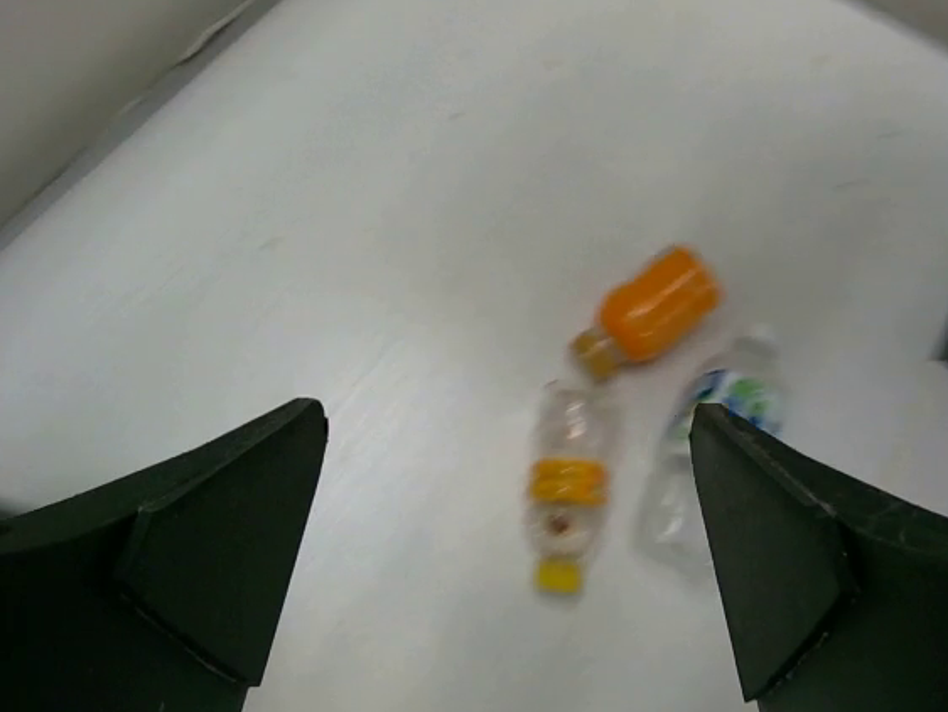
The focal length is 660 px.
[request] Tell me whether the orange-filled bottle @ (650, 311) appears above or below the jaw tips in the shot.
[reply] Above.
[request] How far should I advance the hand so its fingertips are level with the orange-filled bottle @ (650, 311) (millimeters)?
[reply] 256 millimeters.
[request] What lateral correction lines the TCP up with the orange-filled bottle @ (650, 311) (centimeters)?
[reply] Right by 9.7 centimeters.
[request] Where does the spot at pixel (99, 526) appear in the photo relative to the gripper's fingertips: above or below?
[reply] Below.
